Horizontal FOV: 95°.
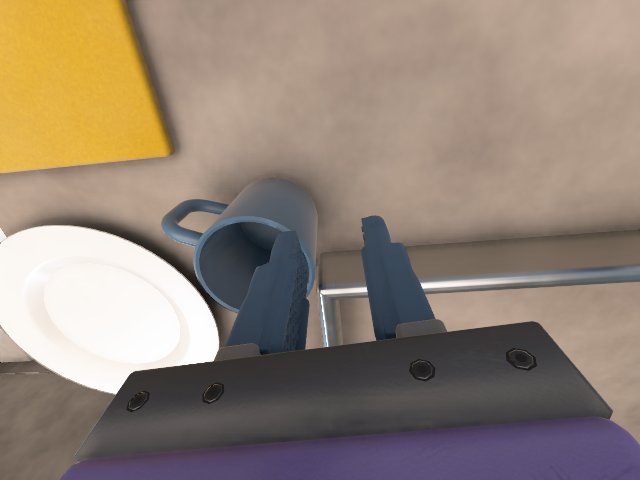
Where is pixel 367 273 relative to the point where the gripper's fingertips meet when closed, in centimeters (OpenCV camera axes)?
(1.0, 0.8, -4.8)

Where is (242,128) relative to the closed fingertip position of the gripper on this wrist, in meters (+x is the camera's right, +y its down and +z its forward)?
(-0.073, -0.098, 0.096)

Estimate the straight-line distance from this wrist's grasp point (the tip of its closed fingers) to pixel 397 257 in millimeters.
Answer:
51

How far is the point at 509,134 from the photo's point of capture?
0.24m

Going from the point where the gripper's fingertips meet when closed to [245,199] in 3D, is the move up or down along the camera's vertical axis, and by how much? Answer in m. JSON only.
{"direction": "up", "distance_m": 0.033}

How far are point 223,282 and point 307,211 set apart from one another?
8.6 centimetres

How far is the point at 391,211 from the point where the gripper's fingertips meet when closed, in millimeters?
145

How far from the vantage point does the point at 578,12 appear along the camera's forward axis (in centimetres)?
20.5

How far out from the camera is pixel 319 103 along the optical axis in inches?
9.38

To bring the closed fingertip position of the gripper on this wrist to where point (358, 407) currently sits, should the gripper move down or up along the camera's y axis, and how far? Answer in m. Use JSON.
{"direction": "down", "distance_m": 0.026}

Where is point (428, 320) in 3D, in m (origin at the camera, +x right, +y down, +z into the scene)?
(0.029, 0.021, 0.077)

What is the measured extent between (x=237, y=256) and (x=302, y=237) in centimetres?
9.3

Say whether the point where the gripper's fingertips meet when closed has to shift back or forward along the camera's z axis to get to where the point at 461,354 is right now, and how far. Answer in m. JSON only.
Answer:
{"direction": "back", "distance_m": 0.096}

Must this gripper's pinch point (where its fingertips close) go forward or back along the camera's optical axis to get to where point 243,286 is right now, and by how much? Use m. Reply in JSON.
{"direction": "forward", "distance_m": 0.089}

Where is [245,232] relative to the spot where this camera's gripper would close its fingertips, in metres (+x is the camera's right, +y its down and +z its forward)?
(-0.080, -0.011, 0.137)

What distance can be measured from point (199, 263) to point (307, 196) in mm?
109

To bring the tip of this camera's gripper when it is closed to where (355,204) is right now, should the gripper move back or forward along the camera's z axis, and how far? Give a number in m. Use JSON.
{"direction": "forward", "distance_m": 0.125}

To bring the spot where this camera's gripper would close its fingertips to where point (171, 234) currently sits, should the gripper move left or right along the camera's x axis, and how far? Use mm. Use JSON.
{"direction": "left", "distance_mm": 111}

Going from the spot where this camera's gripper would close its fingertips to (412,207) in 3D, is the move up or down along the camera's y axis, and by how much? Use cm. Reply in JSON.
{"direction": "up", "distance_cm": 3.4}

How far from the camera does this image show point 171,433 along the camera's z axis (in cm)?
5.6
